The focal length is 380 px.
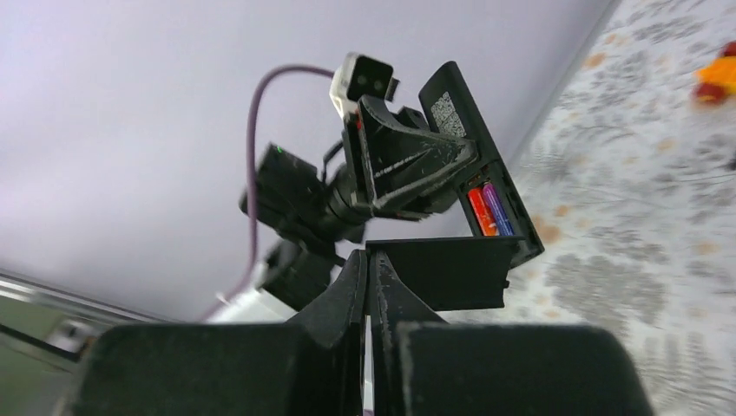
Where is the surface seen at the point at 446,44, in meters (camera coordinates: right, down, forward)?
(0.137, -0.306, 0.682)

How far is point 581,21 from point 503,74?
0.565 ft

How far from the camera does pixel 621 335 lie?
403 mm

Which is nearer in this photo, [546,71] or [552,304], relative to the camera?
[552,304]

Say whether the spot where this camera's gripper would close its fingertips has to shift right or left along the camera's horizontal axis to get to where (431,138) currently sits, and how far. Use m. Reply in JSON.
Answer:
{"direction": "right", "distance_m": 0.043}

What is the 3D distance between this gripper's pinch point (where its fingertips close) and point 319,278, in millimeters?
243

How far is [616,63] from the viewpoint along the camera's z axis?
57.3cm

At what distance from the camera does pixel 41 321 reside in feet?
2.44

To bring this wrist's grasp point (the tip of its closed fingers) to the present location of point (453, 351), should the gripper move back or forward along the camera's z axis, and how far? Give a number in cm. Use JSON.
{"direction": "back", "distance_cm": 11.7}

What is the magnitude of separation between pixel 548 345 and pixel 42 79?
80.4 cm

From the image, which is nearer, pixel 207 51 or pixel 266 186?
pixel 266 186

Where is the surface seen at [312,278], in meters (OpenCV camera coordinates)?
(-0.059, 0.067, 0.381)

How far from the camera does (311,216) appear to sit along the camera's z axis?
1.187 feet

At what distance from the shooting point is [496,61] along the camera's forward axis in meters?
0.71

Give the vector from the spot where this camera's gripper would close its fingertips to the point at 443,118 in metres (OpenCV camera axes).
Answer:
(0.052, -0.086, 0.120)

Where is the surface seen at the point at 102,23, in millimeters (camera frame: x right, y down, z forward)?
(-418, -293, 577)

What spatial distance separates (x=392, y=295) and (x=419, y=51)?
0.67m

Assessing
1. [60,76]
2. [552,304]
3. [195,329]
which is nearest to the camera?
[195,329]

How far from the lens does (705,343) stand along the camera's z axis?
338 mm

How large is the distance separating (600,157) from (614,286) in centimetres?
19.4

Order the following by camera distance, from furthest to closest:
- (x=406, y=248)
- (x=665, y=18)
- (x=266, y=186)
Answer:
(x=665, y=18) > (x=266, y=186) > (x=406, y=248)

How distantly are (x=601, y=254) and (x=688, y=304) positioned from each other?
4.34 inches

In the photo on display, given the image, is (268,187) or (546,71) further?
(546,71)

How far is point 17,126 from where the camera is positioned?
605mm

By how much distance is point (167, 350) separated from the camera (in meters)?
0.03

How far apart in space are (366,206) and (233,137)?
0.47 m

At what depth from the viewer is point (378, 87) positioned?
35.0cm
